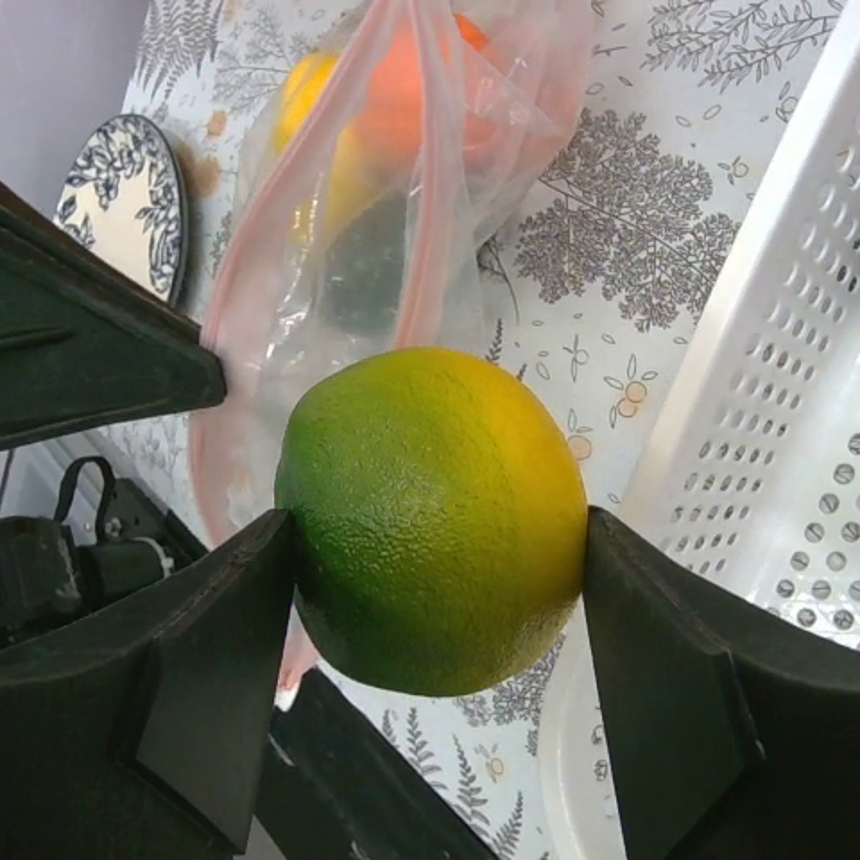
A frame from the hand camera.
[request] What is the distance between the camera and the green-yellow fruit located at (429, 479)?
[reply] 12.2 cm
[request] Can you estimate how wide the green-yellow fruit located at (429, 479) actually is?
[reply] 5.4 cm
